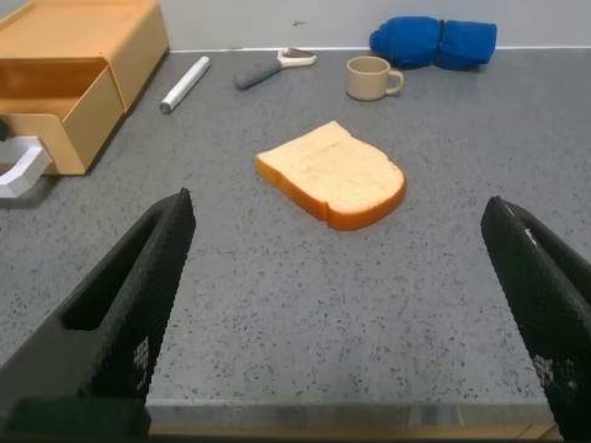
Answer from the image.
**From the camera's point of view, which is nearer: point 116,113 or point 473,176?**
Point 473,176

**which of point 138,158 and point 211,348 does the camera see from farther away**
Point 138,158

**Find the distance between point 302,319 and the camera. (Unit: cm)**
29.1 cm

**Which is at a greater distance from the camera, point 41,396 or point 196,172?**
Point 196,172

